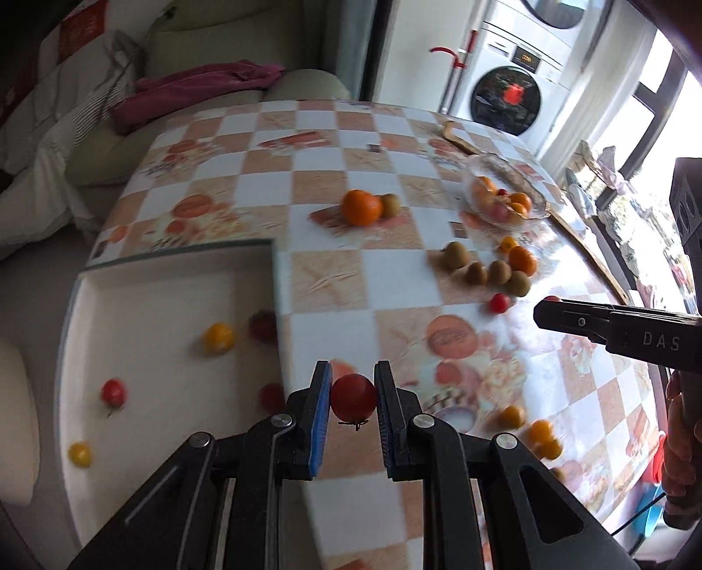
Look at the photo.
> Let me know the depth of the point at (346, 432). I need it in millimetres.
Maybe 174 millimetres.
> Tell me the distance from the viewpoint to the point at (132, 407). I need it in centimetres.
Roughly 14.7 centimetres from the viewpoint.
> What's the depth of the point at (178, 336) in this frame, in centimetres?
It's 18.4 centimetres away.
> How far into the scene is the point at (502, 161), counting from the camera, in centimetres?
31.3 centimetres, roughly.
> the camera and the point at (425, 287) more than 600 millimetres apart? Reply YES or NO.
NO
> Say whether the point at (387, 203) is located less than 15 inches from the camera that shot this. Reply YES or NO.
YES
